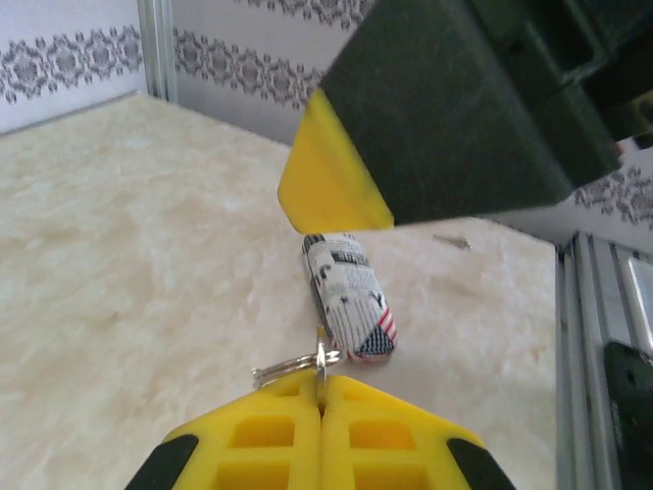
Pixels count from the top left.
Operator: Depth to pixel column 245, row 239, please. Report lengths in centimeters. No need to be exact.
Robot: The camera is 44 cm from pixel column 245, row 239.
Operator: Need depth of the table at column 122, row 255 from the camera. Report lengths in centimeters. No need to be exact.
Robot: 39 cm from the camera.
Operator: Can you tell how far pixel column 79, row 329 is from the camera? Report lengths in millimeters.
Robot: Estimated at 321 mm.
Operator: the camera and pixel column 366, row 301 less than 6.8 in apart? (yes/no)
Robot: No.
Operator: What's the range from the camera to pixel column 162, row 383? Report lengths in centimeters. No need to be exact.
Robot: It's roughly 30 cm from the lens.
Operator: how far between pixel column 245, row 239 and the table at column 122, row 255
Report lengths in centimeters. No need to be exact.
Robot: 12 cm
